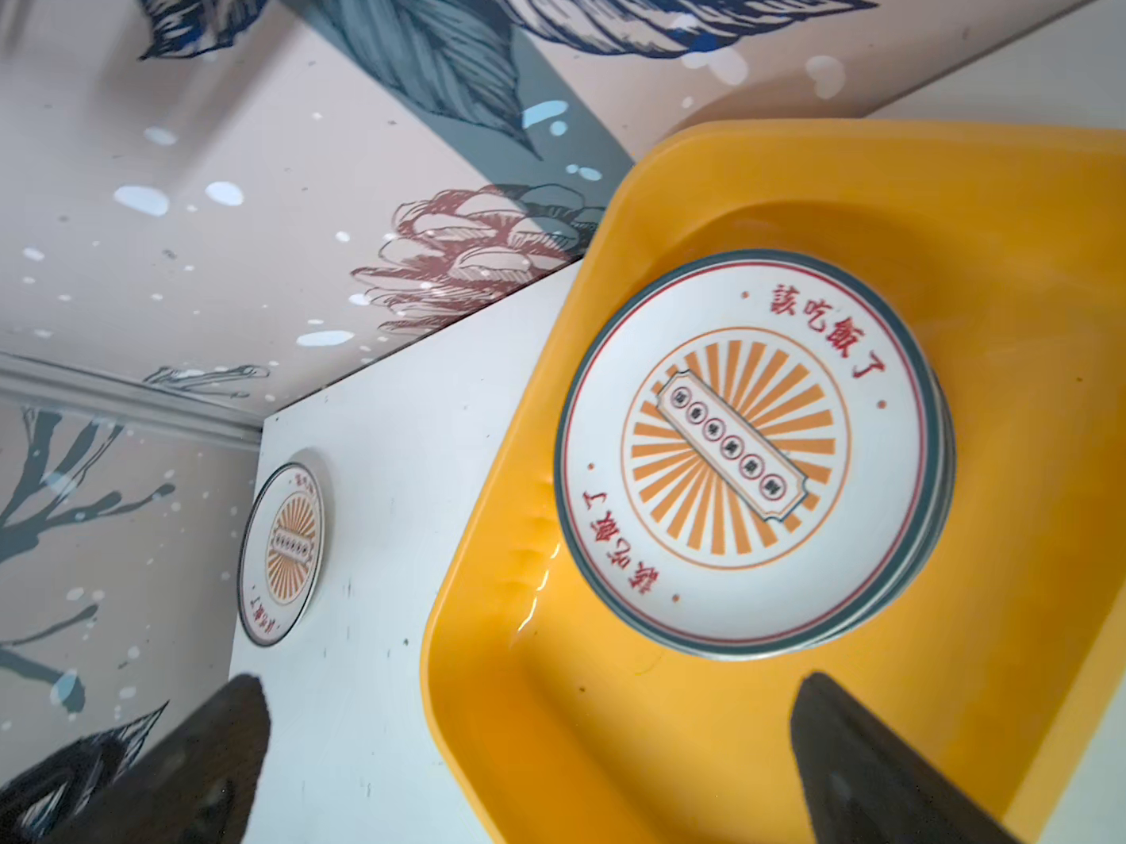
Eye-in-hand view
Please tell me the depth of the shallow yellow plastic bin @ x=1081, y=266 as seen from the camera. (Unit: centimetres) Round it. Depth: 22 cm.
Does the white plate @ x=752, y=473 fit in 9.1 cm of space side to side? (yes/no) no
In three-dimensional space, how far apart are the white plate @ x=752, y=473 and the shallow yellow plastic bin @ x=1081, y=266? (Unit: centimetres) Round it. Roughly 15 cm.
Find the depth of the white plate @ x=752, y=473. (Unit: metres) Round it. I'd say 0.25 m.
